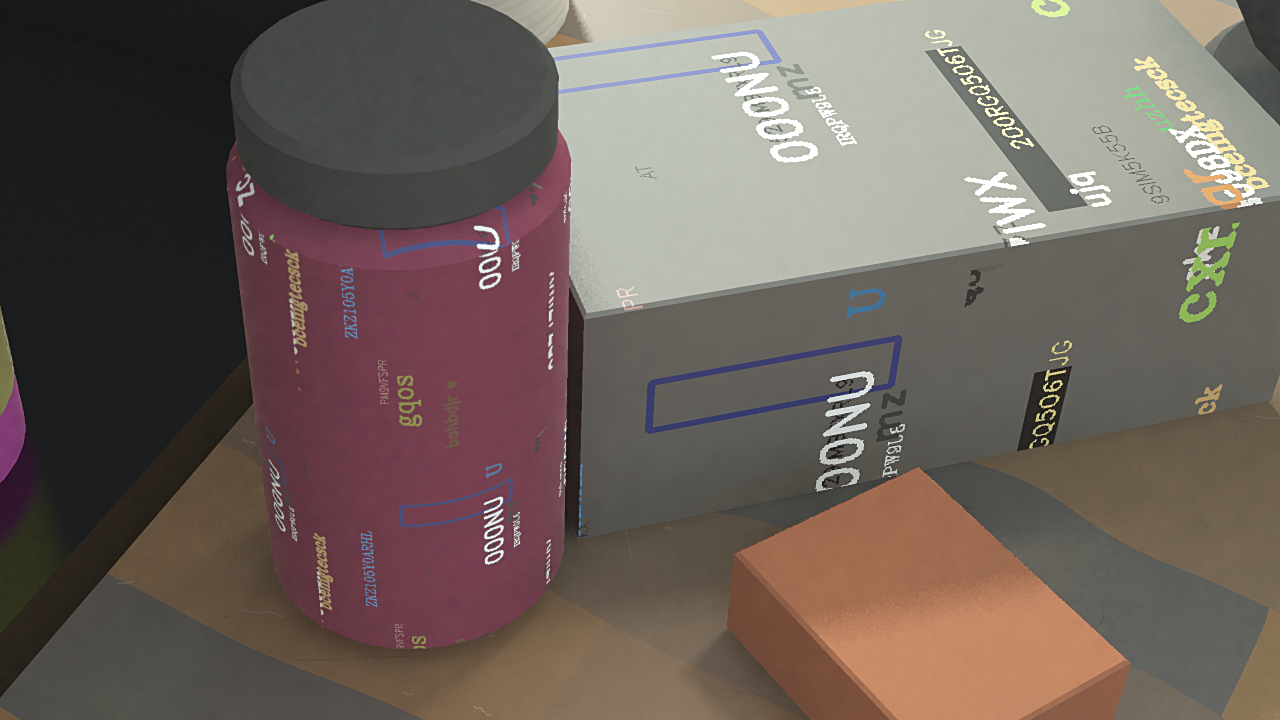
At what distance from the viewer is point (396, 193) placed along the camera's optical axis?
325mm

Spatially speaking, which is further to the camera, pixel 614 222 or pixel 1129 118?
pixel 1129 118

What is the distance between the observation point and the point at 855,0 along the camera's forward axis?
60.4 cm

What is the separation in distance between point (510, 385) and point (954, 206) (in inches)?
4.47

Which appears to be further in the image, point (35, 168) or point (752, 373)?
point (35, 168)

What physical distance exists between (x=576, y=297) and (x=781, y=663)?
84 mm

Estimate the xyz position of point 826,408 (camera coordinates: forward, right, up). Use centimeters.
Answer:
(42.5, 4.0, -1.0)

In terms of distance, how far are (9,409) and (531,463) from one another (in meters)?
0.116

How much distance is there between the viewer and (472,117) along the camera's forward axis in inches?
13.08

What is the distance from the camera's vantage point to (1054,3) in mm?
483

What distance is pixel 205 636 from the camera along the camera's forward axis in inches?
15.91

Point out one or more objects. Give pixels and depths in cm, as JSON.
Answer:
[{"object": "box", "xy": [902, 246], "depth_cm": 40.7}]

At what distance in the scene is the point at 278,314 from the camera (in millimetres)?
348

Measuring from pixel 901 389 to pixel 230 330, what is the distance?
15.3 centimetres

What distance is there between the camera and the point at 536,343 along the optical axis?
36.0cm

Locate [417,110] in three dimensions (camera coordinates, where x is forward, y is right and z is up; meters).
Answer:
(0.333, -0.037, 0.042)

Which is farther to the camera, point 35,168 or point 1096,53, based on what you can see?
point 35,168

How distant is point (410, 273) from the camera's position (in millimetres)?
333
